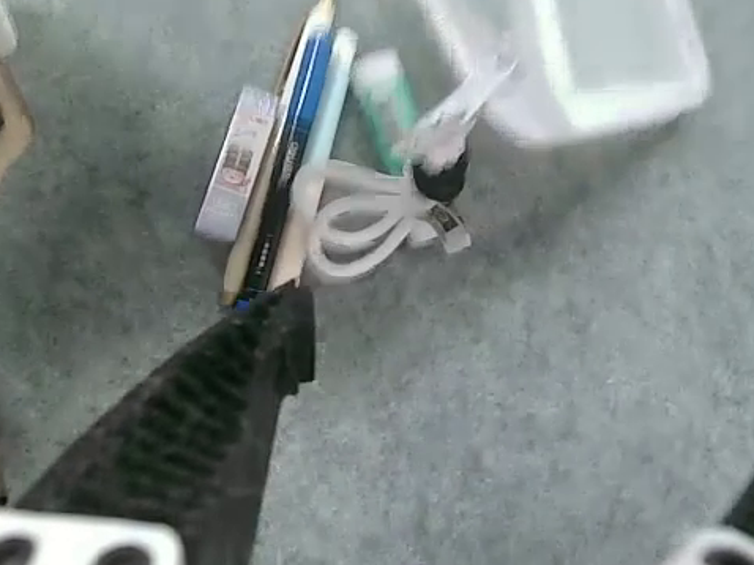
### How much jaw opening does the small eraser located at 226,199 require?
To fit around the small eraser located at 226,199, the fingers should spread 1.6cm.

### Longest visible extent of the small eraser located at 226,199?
The real-world length of the small eraser located at 226,199 comes to approximately 6.1cm.

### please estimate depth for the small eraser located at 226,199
The small eraser located at 226,199 sits 27.4cm from the camera.

